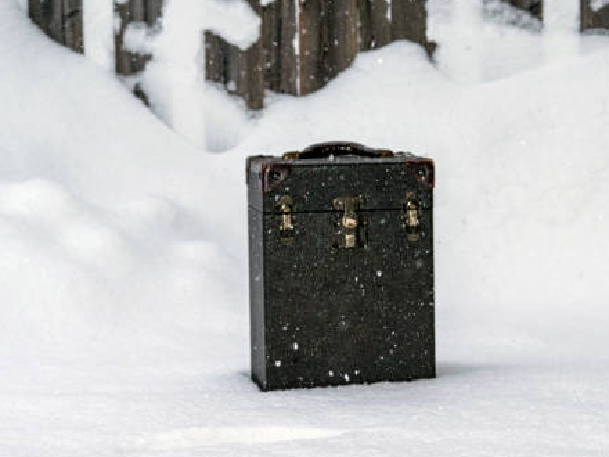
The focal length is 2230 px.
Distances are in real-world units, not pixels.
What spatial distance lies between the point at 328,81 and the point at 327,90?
7 centimetres

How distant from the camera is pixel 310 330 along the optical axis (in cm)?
591

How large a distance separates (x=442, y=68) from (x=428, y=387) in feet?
11.8

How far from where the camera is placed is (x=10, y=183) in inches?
320

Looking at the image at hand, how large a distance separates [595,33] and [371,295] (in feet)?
12.1

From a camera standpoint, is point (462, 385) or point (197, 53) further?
point (197, 53)

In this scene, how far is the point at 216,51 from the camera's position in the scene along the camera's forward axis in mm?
9364

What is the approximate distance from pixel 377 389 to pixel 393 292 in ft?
0.92

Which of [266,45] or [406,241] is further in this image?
[266,45]

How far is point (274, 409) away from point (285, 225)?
555 mm

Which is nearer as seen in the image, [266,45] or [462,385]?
[462,385]

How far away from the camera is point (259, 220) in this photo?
590cm

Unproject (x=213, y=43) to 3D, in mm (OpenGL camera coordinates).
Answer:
(-381, 777, -9356)

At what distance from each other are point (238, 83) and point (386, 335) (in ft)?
11.6

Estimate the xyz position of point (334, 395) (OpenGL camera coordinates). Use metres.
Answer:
(0.08, -0.43, -5.79)

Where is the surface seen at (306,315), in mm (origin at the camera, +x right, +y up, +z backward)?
(6, -230, -5910)

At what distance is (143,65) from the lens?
30.7 feet

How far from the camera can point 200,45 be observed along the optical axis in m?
9.35

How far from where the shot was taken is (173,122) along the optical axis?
929 cm

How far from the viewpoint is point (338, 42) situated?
9.34 metres

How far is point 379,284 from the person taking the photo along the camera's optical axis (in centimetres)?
597
